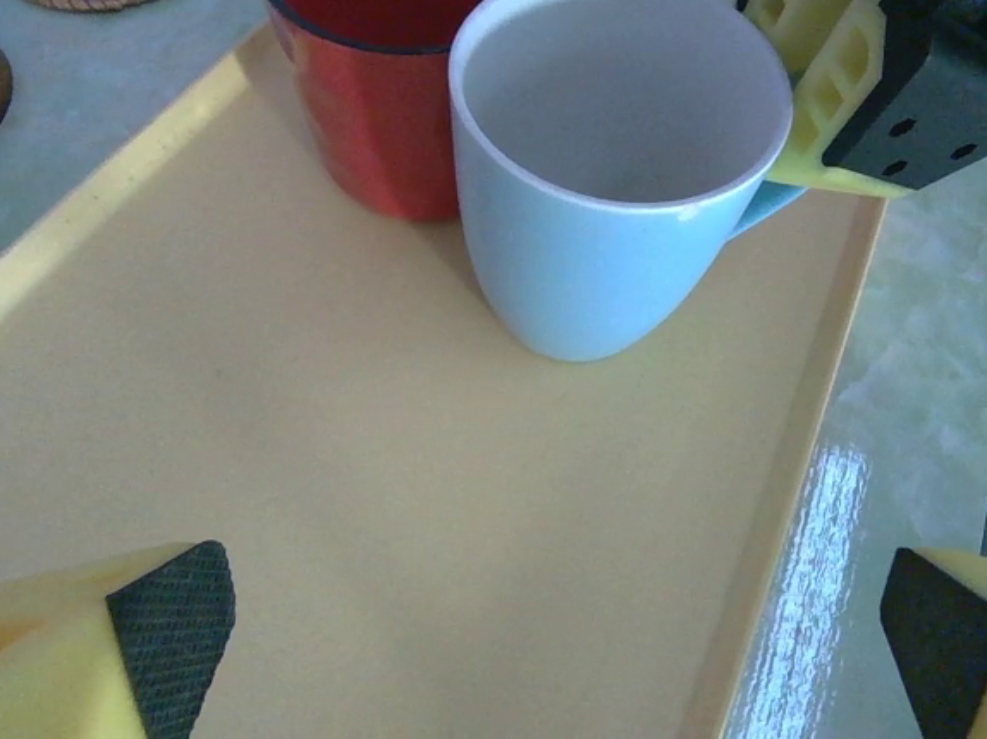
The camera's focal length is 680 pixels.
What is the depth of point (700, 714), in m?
0.19
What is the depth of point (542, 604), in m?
0.20
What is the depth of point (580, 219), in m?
0.15
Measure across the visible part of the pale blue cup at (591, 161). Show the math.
Actual size ~ 7.8 cm
Edge pixels: (458, 177), (784, 140)
Size in the image = sqrt((784 - 458)**2 + (177 - 140)**2) = 328 px
